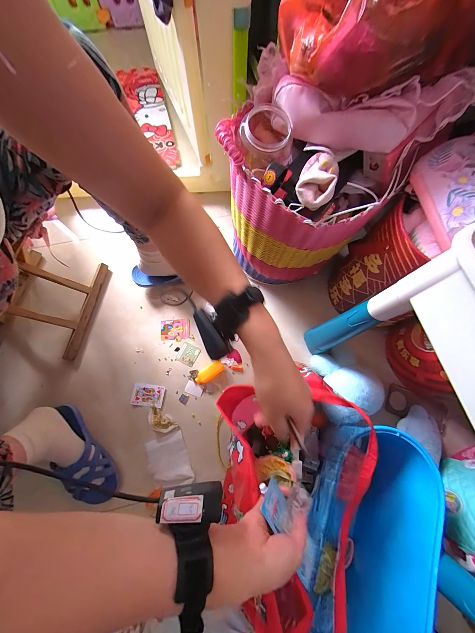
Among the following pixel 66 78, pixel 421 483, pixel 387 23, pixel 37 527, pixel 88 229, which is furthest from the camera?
pixel 88 229

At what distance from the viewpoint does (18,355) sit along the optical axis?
658 millimetres

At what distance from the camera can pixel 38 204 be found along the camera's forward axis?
370mm

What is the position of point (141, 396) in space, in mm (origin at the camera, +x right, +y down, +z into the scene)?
(-265, 221, 626)

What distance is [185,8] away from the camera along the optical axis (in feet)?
1.417

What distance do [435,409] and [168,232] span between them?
0.808 metres

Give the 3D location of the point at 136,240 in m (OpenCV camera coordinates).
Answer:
(-0.238, -0.178, 0.531)

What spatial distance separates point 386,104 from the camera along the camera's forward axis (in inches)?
14.31

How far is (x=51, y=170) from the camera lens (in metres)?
0.321

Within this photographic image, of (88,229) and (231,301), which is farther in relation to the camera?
(88,229)

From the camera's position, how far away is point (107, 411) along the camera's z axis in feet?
1.997

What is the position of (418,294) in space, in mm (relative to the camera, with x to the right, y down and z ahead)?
(228, -28, 285)

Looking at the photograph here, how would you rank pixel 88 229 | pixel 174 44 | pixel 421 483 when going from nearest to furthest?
pixel 421 483
pixel 174 44
pixel 88 229

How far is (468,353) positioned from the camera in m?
0.246

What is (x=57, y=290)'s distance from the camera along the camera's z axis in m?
0.715

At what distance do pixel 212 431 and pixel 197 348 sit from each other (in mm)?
229

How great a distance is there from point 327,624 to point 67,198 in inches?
48.00

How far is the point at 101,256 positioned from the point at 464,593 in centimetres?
114.4

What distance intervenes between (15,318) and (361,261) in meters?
0.957

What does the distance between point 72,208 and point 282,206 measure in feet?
2.542

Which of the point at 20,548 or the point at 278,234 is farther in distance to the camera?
the point at 278,234

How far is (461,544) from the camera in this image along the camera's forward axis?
0.441m

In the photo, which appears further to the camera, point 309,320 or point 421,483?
point 309,320
